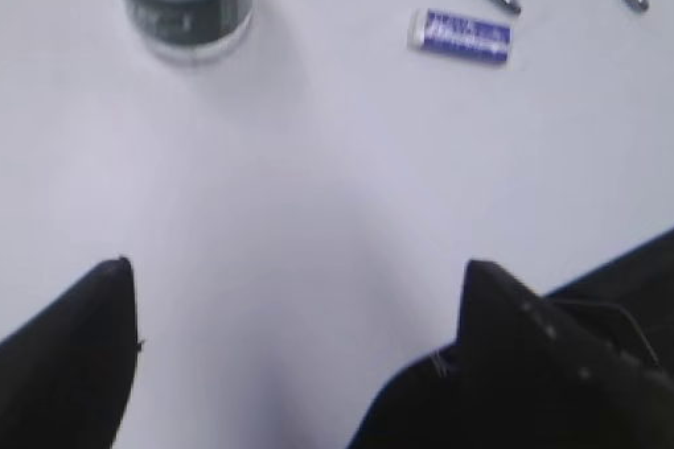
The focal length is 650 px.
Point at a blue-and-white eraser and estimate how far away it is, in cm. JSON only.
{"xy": [460, 33], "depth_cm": 32.4}
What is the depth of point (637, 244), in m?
0.303
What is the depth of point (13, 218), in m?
0.286
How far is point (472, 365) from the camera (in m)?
0.111
